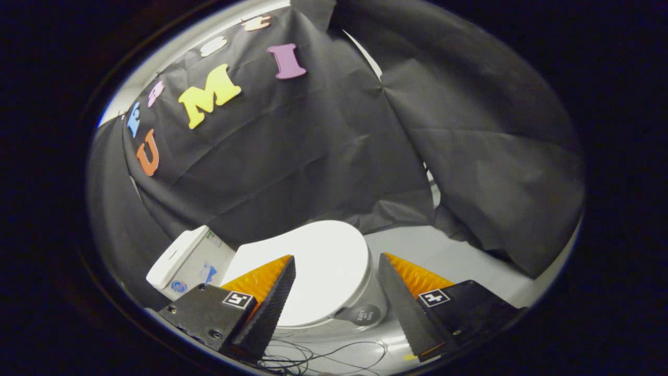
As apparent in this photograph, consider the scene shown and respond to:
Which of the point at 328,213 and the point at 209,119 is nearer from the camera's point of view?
the point at 209,119

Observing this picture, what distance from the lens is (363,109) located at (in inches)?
29.64

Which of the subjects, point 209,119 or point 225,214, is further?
point 225,214

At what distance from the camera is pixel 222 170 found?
80.8 cm

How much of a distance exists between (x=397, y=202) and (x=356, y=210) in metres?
0.28

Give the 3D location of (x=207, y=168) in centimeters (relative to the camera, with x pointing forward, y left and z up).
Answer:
(77.2, 78.9, 14.7)

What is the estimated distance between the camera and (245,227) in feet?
3.33

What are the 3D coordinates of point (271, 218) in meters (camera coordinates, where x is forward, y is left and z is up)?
(1.033, 0.442, -0.213)

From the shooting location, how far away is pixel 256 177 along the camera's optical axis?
2.913 ft

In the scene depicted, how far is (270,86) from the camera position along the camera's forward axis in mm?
657

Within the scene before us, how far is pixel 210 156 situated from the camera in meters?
0.75

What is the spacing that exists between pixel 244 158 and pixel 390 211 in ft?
3.11

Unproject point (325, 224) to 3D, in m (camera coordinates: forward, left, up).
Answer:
(0.449, 0.035, -0.106)

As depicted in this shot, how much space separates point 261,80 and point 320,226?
868mm

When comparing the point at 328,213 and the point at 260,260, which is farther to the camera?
the point at 328,213

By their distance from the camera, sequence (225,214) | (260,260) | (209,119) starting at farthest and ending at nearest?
(225,214) > (209,119) > (260,260)

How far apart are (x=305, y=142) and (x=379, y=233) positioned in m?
0.75

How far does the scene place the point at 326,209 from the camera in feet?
3.54

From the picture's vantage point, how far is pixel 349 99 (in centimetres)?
73.7

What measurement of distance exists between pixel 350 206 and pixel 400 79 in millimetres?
869

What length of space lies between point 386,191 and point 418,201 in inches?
8.28

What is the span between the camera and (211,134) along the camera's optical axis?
68.8cm

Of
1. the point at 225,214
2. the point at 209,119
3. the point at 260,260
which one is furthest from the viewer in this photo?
the point at 225,214
